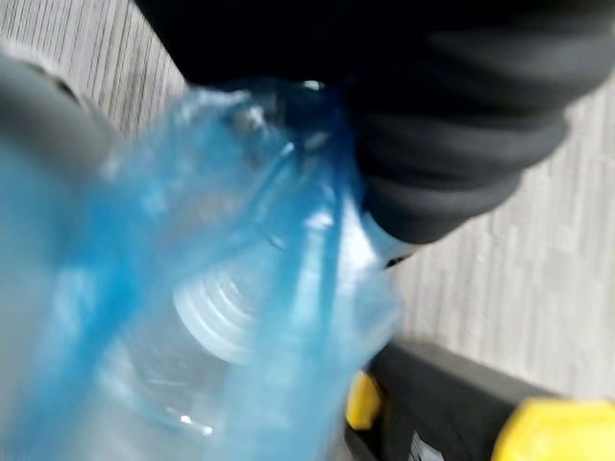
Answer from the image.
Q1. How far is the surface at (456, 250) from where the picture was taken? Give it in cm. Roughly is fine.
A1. Roughly 87 cm from the viewpoint.

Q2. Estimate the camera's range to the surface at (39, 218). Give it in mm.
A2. Around 90 mm.

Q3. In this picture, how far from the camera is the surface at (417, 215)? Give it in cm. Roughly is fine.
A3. Approximately 6 cm.

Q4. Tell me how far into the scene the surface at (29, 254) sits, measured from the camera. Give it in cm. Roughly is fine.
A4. 8 cm.

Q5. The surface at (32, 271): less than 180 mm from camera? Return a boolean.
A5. True

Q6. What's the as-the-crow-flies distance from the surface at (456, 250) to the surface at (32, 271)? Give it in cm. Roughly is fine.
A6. Just about 93 cm.

